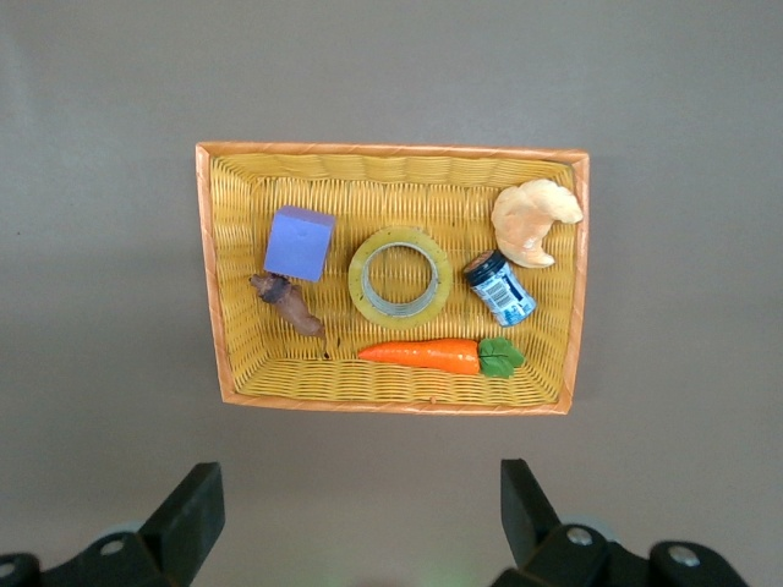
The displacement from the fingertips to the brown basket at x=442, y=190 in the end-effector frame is 3 inches to the right, 5 inches up and 15 inches forward.
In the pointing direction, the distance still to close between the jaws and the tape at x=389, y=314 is 14 inches.
